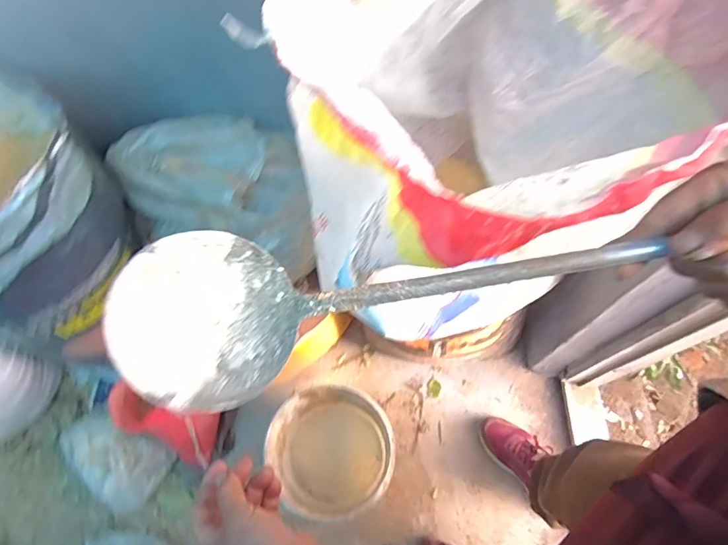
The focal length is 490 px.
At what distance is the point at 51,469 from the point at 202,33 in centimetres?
113.2

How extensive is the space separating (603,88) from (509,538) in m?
1.008

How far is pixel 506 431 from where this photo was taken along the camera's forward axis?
1.144 m

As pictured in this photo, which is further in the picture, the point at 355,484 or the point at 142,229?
the point at 355,484

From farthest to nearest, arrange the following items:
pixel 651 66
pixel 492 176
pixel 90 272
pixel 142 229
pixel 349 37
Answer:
pixel 142 229 → pixel 90 272 → pixel 492 176 → pixel 651 66 → pixel 349 37

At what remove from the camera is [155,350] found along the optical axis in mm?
285

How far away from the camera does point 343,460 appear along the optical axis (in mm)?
1198

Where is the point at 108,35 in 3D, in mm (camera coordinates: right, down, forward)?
(-394, -365, 749)

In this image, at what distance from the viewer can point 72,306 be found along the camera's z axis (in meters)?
0.805

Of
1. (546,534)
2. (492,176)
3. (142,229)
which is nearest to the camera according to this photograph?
(492,176)

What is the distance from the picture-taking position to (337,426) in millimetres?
1218

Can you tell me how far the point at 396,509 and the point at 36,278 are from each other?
3.124 ft

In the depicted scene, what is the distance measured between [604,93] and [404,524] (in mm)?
1069

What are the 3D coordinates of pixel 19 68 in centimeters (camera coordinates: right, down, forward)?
(-52.1, -30.8, 73.6)

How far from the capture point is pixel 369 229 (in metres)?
0.430

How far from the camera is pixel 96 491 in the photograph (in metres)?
1.114

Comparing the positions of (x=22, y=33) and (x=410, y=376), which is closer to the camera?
(x=22, y=33)

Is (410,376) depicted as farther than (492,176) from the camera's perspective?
Yes

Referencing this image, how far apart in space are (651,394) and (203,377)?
1.272 m

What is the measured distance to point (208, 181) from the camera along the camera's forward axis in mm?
810

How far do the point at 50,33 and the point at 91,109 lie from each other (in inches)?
5.12

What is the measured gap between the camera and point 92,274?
31.50 inches

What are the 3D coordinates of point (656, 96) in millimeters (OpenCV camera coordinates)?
(295, -178, 491)
